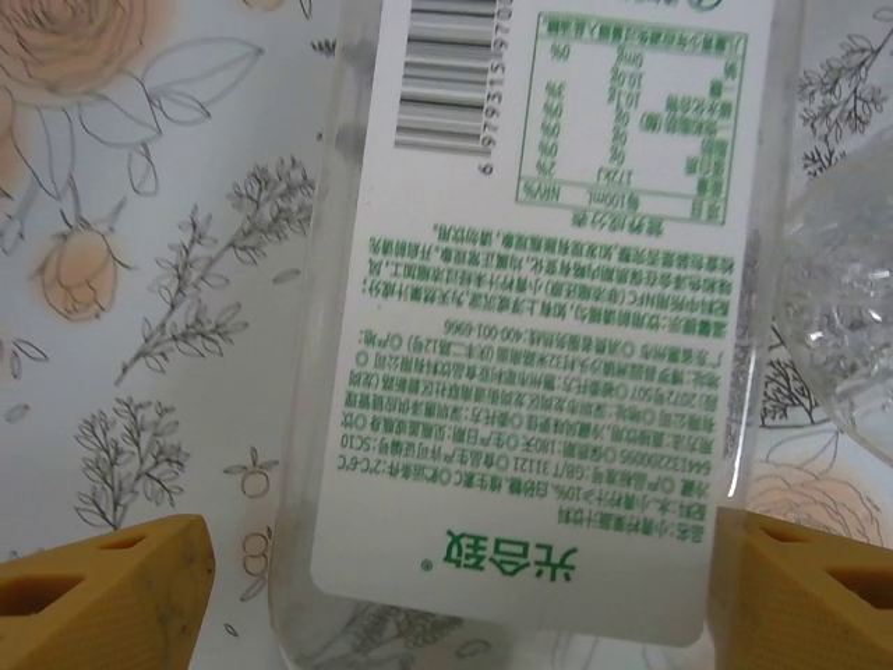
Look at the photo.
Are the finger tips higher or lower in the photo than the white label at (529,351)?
The finger tips are lower in the photo.
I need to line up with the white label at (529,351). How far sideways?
Something like 10 millimetres right.
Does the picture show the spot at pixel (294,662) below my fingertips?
Yes.
